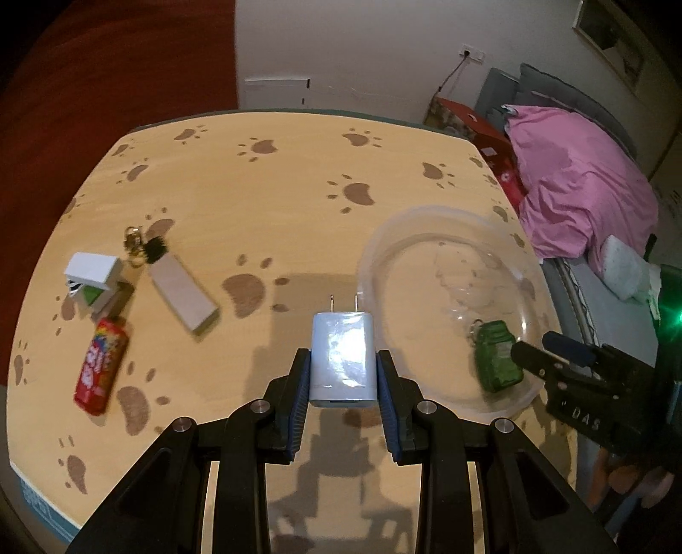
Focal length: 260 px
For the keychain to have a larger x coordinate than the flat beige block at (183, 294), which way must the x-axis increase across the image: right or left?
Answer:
Right.
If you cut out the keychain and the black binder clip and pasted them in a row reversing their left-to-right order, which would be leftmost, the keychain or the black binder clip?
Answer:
The keychain.
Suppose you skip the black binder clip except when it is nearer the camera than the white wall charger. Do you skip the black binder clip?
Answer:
Yes.
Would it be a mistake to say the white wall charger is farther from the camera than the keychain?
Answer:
Yes.
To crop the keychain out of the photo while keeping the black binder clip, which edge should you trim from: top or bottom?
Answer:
Bottom.
